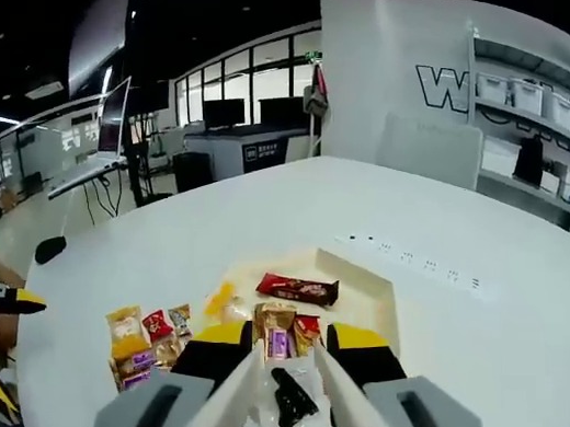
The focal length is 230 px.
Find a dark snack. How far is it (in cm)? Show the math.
Pixel: (318, 293)
Endpoints: (259, 284), (337, 294)
Size in pixels = √((337 − 259)² + (294 − 284)²) = 79 px
True size ≈ 9.3 cm
Depth = focal length × true size / size in pixels = 230 × 9.3 / 79 = 27.1 cm
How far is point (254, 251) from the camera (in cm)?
36.4
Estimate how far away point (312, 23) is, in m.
2.51
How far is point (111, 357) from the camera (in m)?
0.16
